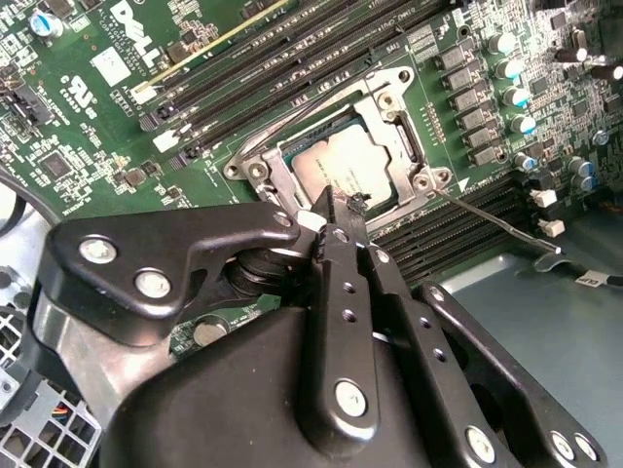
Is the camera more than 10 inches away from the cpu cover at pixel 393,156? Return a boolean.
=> False
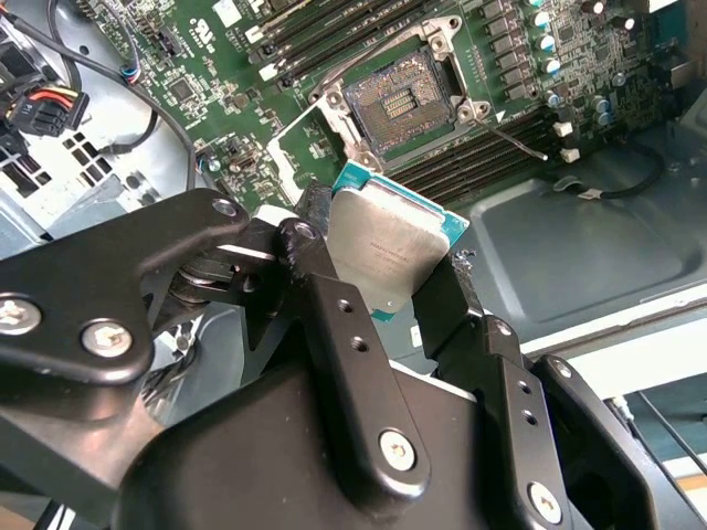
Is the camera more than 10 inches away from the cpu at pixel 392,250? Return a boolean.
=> False
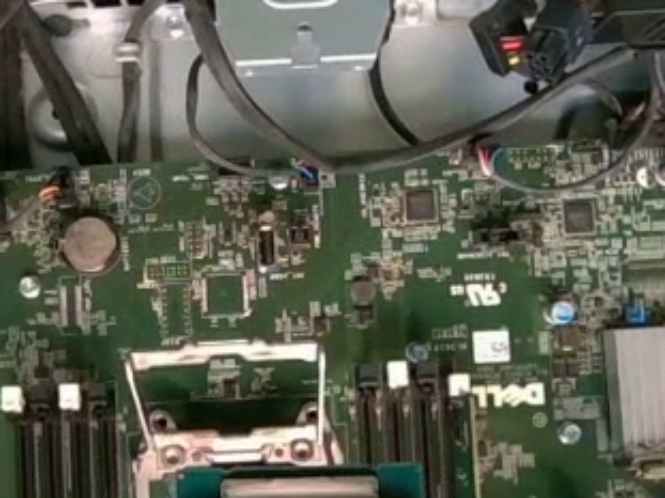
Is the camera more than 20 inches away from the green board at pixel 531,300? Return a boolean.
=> False
